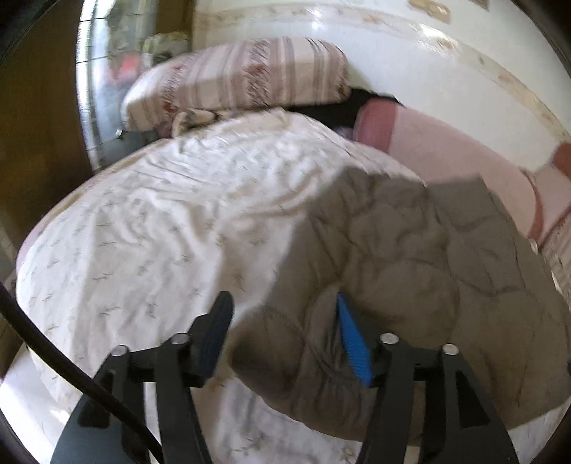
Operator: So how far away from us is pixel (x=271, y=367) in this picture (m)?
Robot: 0.105 metres
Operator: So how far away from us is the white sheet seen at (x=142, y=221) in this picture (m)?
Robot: 0.262 metres
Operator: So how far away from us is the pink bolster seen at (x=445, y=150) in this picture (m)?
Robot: 0.471 metres
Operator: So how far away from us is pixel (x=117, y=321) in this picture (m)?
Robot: 0.152 metres
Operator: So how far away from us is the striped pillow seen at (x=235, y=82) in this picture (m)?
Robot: 0.497 metres
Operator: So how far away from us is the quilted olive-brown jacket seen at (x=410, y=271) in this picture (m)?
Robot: 0.148 metres
